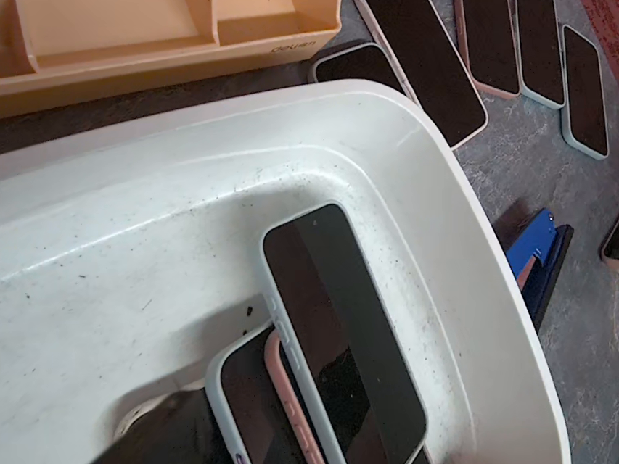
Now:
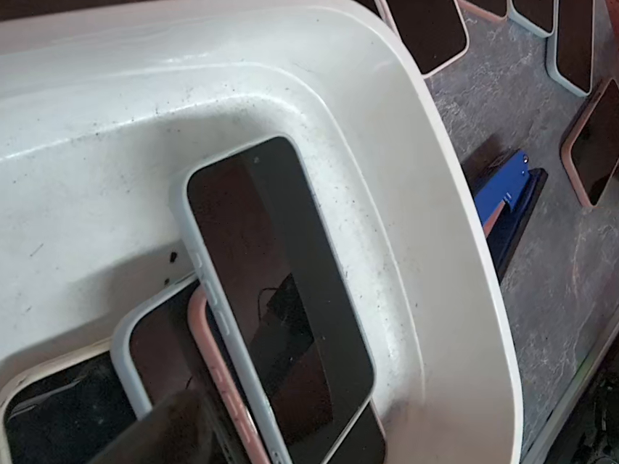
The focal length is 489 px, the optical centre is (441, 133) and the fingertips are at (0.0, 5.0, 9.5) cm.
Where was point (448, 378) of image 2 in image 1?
[496, 422]
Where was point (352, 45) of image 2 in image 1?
[386, 122]
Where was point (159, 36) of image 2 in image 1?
[240, 124]
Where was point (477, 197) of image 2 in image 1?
[508, 251]
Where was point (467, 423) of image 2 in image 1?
out of view
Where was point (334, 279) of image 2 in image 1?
[384, 331]
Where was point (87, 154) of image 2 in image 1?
[183, 225]
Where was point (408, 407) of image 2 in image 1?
[462, 459]
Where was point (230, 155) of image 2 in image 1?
[294, 218]
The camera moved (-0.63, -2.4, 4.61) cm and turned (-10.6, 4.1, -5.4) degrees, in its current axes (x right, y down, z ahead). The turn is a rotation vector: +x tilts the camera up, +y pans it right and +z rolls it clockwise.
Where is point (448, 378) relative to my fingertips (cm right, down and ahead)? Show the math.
In image 1: (496, 422)
Lens distortion: small
Corrected for the turn = (496, 422) rotated by (10.6, -4.1, 5.4) degrees = (437, 312)
Parallax in y = 312 - 378 = -66 px
Pixels from centre = 312 - 133 = 179 px
Depth = (focal length × move down - pixels from centre × move ahead) / parallax = (489 × (-2.4) - 179 × 4.61) / (-66) = (-1173.6 - 825.19) / (-66) = -1998.79 / (-66) = 30.3 cm
Right of the camera ≈ 0.4 cm
Down from the camera ≈ 14.2 cm
From the fingertips = (right, down, depth) - fingertips = (0.4, 14.2, 30.3) - (0.0, 5.0, 9.5) = (0.4, 9.2, 20.8) cm
Would the fingertips close on that exact spot? no
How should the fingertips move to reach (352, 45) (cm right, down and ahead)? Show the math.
In image 1: (386, 122)
Lens distortion: small, but non-square pixels can throw off triangulation
Depth ≈ 24.7 cm
Right of the camera ≈ -4.5 cm
Down from the camera ≈ -4.2 cm
From the fingertips = (right, down, depth) - fingertips = (-4.5, -4.2, 24.7) - (0.0, 5.0, 9.5) = (-4.5, -9.2, 15.2) cm
Would the fingertips close on that exact spot? no
